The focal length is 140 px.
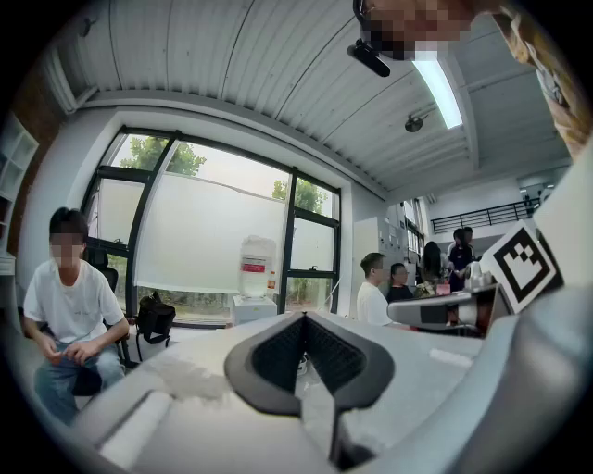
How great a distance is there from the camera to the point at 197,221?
129.8cm

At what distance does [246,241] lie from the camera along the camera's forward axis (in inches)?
38.32

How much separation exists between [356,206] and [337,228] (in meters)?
0.47

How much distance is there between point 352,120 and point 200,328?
292.5 cm

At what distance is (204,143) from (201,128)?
0.687 ft

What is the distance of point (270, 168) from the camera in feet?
6.12

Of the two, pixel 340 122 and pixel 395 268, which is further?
pixel 395 268

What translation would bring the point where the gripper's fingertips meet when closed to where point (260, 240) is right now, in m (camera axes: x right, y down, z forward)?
(-0.294, -0.039, 0.883)

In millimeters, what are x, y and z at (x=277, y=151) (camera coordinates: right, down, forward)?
(-301, -1164, 1674)

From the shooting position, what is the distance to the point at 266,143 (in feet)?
5.06

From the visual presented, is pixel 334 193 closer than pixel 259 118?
No

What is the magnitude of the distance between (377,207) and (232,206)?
103.83 inches

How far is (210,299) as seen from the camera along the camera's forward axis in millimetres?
1263

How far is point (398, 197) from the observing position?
2611 mm

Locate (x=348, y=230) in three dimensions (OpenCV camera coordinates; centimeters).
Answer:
(75.9, -12.8, 210.1)

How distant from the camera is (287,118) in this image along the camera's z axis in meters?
1.44

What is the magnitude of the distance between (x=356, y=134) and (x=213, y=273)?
2482 millimetres

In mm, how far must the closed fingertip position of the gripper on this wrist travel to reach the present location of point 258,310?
942

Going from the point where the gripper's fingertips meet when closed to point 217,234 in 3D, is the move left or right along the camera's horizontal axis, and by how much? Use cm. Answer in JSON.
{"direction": "left", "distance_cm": 91.2}

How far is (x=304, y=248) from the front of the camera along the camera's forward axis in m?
1.94

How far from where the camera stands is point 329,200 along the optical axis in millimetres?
2368

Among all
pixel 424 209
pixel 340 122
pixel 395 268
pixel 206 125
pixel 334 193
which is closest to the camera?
pixel 206 125

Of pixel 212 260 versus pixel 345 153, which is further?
pixel 345 153

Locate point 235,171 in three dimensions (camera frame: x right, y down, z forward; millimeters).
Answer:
(-822, -855, 1595)

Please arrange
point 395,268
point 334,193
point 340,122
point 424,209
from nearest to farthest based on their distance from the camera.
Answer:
point 340,122
point 395,268
point 334,193
point 424,209

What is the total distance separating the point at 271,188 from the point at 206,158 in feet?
3.05

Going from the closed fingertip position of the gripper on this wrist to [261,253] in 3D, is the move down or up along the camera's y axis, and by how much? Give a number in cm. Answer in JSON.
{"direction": "down", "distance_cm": 5.6}
